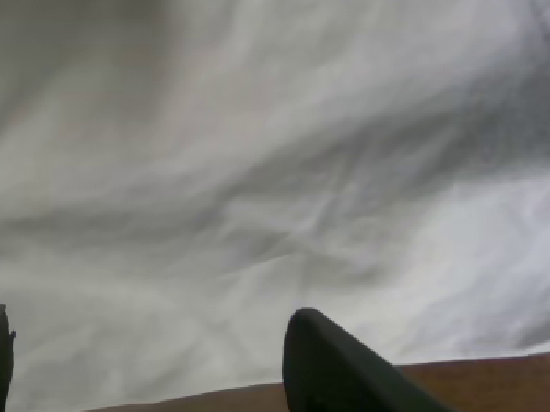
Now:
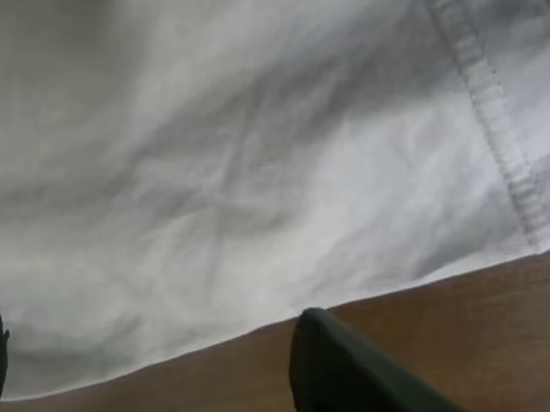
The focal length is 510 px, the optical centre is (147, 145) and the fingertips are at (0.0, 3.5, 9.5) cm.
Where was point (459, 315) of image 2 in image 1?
out of view
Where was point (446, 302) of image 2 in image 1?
[548, 376]
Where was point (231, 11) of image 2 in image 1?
[339, 60]
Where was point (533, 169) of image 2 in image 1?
out of view
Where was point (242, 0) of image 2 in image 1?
[353, 50]
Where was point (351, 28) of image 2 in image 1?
[471, 86]
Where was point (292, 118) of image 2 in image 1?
[396, 171]
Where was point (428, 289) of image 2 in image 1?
[530, 360]
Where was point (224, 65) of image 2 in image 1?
[327, 111]
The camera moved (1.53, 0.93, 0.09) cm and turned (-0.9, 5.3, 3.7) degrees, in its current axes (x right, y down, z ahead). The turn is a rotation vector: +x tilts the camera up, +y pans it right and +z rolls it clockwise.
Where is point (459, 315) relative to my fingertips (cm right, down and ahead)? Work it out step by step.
Match in image 1: out of view, so can't triangulate
Estimated depth ≈ 16.9 cm
Right of the camera ≈ 10.5 cm
Down from the camera ≈ 5.7 cm
Offset = (right, down, depth) − fingertips = (10.5, 5.7, 16.9) − (0.0, 3.5, 9.5) = (10.5, 2.2, 7.4) cm
Between the fingers? no
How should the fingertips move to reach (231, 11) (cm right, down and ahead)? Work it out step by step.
Match in image 1: (339, 60)
Lens distortion: small
Without the rotation = (339, 60) rotated by (0.9, -5.3, -3.7) degrees = (281, 44)
Shift in x = 281 − 231 = 50 px
Pixels from centre = 281 − 147 = 134 px
Depth = (focal length × move right − pixels from centre × move ahead) / shift = (510 × 1.53 − 134 × 0.09) / 50 = (780.3 − 12.06) / 50 = 768.24 / 50 = 15.4 cm
Right of the camera = (x − centre x) × depth / focal length = (231 − 147) × 15.4 / 510 = 2.5 cm
Down from the camera = (y − centre y) × depth / focal length = (11 − 145) × 15.4 / 510 = -4.0 cm
Offset = (right, down, depth) − fingertips = (2.5, -4.0, 15.4) − (0.0, 3.5, 9.5) = (2.5, -7.5, 5.9) cm
Between the fingers? no
